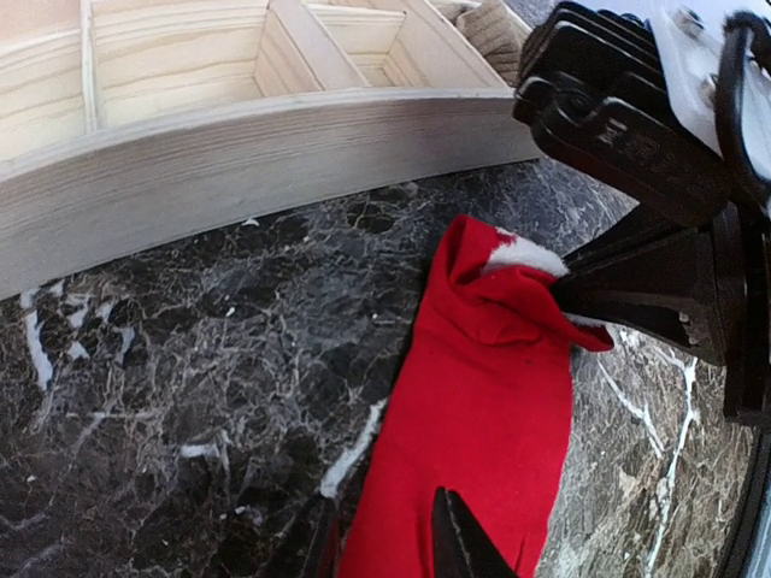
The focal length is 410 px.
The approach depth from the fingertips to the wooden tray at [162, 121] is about 34 mm.
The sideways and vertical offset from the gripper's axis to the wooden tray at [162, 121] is 54 mm to the left and 87 mm up.
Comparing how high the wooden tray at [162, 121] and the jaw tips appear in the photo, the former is higher.
